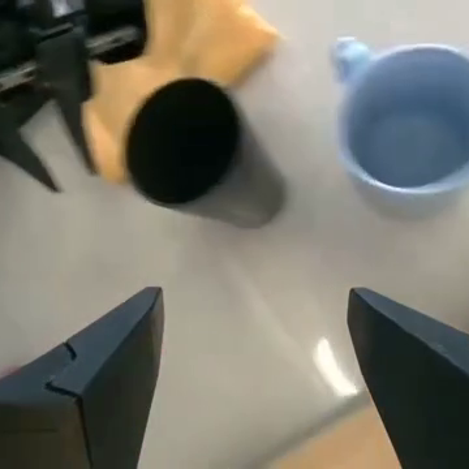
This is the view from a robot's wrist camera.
- aligned with the handle within 5 centimeters? Return a boolean.
- false
- For alignment with the blue mug, what lateral step should the arm take?
- Around 13.2 centimeters to the right.
- Tool tip moves 30 centimeters along its heading. Still short of the blue mug afterwards? Return a boolean.
- false
- Check whether the black cup sits less than 17 centimeters away from the jaw tips. Return a boolean.
- false
- Before grasping, in my camera's picture, do I need to go up or down to point straight at the blue mug?
- That's a move up.
- Given the gripper's current pointing direction, how far ahead of the fingertips is the handle?
- Looks like 18.8 centimeters.
